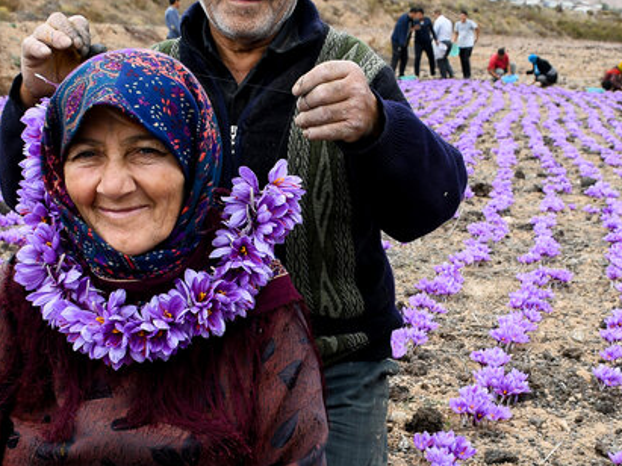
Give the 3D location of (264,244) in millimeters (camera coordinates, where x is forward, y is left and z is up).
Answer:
(2353, 117, -32)

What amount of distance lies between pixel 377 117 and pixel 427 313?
316cm

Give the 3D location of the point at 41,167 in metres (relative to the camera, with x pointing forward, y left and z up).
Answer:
(2.40, 0.68, 0.16)

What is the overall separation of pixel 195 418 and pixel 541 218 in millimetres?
6906

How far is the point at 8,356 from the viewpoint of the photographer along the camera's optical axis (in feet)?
7.89

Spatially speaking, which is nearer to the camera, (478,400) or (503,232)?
(478,400)

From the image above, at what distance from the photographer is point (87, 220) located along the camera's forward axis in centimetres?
237

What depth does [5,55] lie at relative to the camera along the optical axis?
65.8 ft

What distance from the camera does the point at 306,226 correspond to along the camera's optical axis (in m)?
2.92

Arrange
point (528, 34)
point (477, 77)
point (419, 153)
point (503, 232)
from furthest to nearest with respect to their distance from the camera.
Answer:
point (528, 34) → point (477, 77) → point (503, 232) → point (419, 153)

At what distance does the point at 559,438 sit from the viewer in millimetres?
4189

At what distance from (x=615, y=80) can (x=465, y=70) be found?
4075 mm

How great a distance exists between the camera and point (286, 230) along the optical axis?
2399 mm

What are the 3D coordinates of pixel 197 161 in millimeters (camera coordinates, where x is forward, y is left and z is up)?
(2369, 283, 177)

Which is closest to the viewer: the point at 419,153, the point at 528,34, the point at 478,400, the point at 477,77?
the point at 419,153

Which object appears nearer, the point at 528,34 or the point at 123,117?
the point at 123,117

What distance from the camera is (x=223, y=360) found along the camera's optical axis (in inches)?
92.1

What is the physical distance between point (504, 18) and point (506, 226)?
46.5 m

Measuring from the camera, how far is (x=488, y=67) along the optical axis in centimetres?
2818

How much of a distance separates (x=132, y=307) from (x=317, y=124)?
0.70 metres

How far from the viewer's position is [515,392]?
4514 millimetres

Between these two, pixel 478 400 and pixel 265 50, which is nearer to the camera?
pixel 265 50

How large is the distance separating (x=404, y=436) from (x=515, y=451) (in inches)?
20.0
